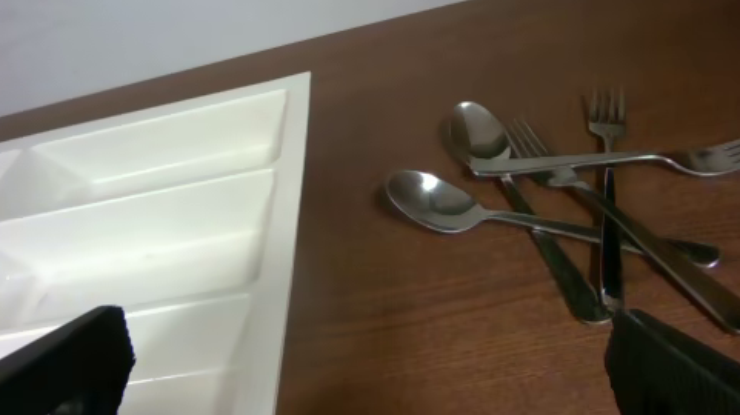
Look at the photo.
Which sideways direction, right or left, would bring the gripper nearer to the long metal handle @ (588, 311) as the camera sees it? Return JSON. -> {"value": "right"}
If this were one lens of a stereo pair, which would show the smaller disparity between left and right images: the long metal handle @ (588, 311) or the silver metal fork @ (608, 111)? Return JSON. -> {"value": "the silver metal fork"}
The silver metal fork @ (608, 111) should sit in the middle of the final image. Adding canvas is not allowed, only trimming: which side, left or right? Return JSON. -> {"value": "left"}
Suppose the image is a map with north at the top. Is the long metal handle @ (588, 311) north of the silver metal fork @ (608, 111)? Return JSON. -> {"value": "no"}
